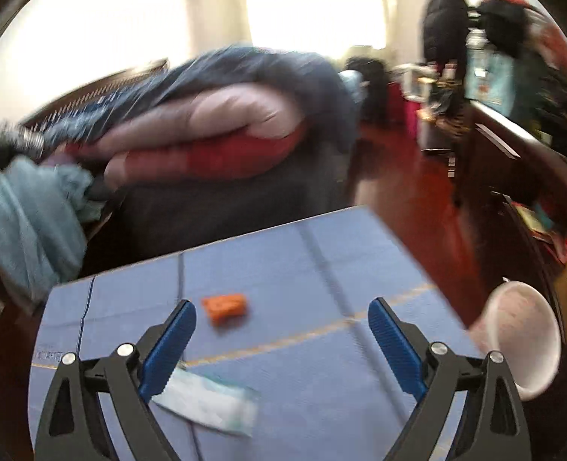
For my depth test, please say which of pixel column 301, row 185 and pixel column 421, row 209 is the farther object.
Answer:
Pixel column 421, row 209
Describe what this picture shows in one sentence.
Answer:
A gripper with two blue-padded fingers is held over a blue surface with dark and tan stripes, on which lie a small orange object and a white and dark blue item, with rolled-up bedding and a cluttered room behind.
Not the pixel distance, the real one: how far is the blue cloth at column 319, row 251 from pixel column 402, row 127?
Answer:
249.4 centimeters
Work out whether the blue cloth at column 319, row 251 or pixel column 119, row 210 is the more distant one.
Answer:
Pixel column 119, row 210
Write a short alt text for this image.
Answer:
A small orange object and a white and dark blue item on a striped blue surface in a cluttered room.
Distance of the small crumpled orange wrapper at column 224, row 306 from camera < 10 centimeters? Return a boolean.
Answer:
False
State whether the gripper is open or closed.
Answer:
Open
